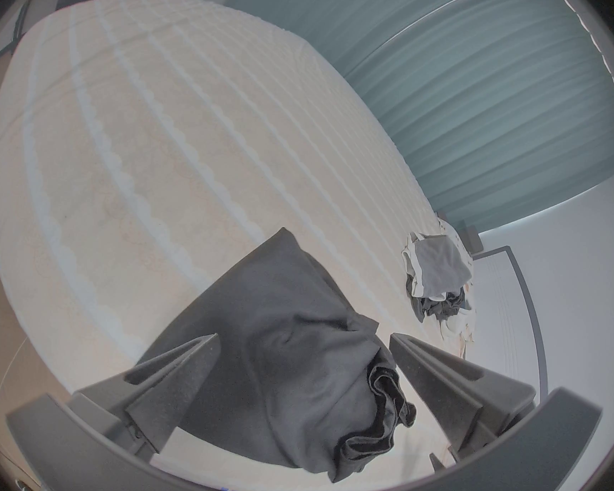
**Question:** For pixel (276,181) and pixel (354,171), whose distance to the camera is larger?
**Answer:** Pixel (354,171)

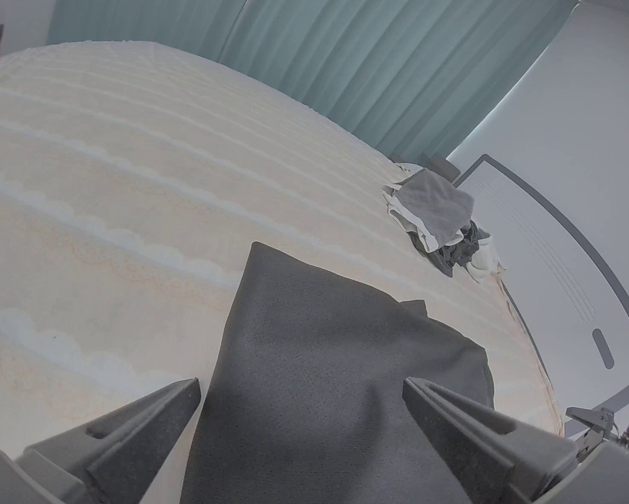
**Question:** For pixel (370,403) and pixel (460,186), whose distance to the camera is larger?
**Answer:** Pixel (460,186)

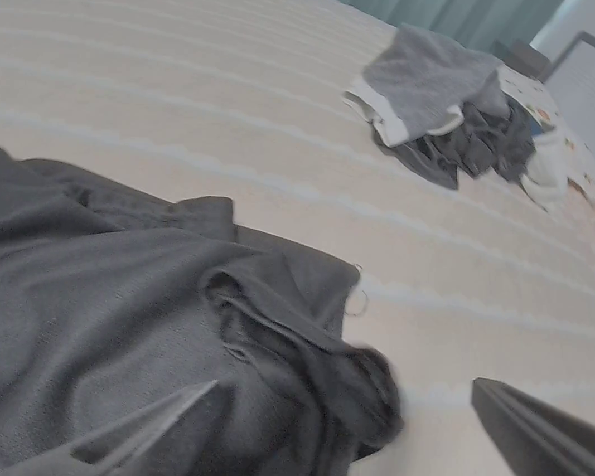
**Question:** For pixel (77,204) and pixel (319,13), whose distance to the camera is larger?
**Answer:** Pixel (319,13)

